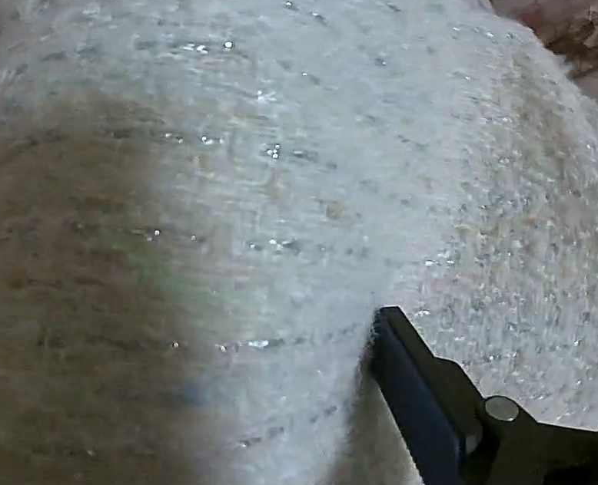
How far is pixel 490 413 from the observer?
79 mm

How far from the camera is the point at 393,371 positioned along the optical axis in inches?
4.00

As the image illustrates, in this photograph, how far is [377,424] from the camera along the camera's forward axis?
10.9cm

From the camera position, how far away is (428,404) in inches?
3.39

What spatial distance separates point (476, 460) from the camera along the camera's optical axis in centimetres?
7.5

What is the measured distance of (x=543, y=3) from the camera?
1.006 m

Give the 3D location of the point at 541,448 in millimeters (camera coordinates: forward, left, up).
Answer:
(69, -43, -36)

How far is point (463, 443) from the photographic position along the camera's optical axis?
0.075 metres

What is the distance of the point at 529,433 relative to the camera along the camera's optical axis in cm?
7.3

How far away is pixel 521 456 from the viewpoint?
0.067 m
